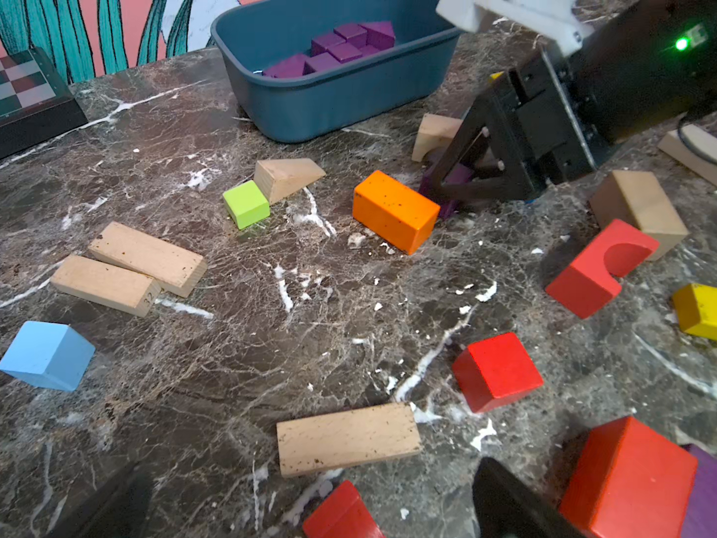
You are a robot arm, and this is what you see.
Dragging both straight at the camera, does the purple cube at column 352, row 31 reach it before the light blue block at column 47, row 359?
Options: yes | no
no
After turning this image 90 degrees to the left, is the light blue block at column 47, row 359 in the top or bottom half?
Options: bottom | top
bottom
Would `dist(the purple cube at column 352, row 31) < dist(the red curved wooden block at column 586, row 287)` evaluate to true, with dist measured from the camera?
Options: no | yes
no
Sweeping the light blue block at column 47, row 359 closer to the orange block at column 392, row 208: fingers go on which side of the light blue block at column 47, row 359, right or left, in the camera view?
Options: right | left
left
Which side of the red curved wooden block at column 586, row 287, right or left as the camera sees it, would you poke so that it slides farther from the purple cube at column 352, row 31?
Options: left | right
left
